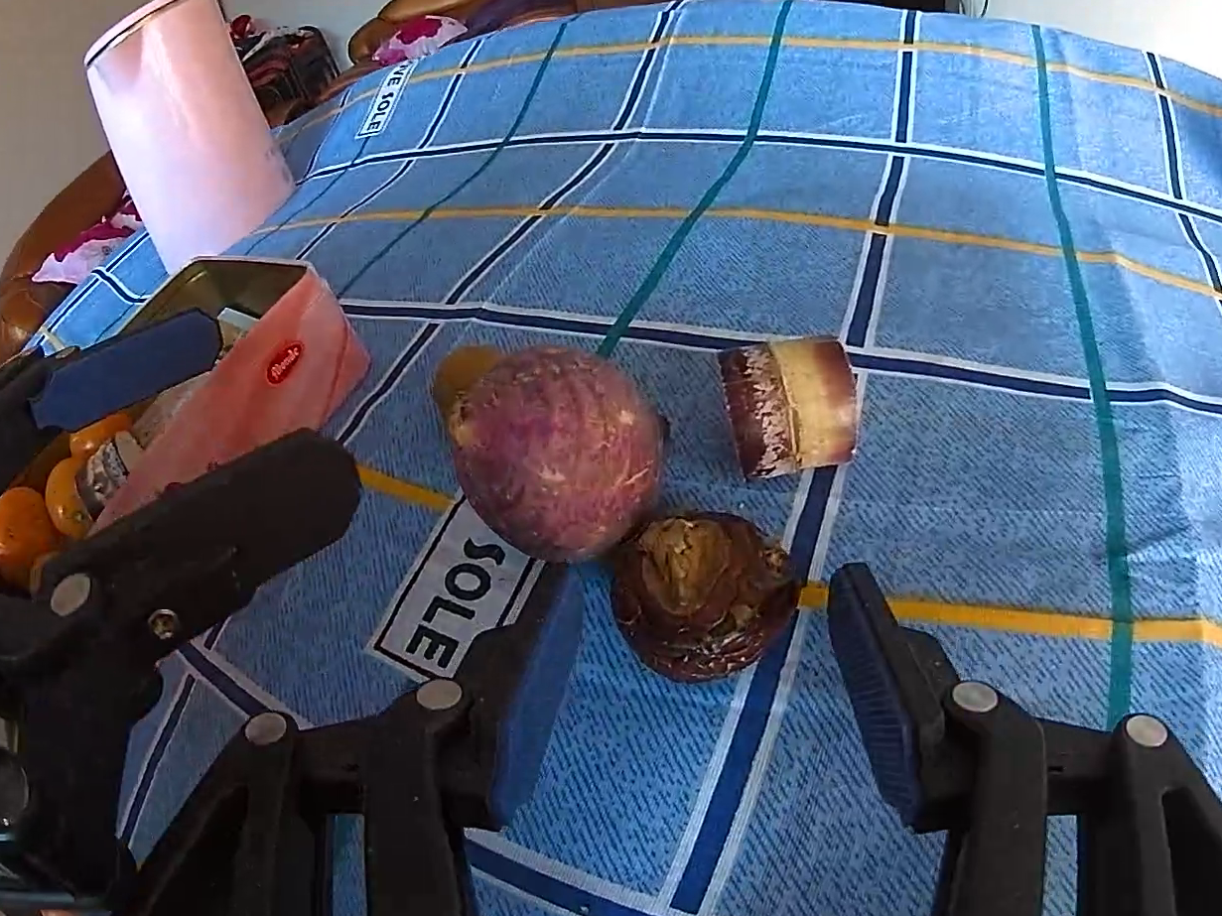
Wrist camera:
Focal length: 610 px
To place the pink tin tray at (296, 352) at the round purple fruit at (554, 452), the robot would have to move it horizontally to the right in the image.
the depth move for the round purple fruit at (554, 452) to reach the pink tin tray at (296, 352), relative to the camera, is farther
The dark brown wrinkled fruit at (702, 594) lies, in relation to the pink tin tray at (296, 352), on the right side of it in the image.
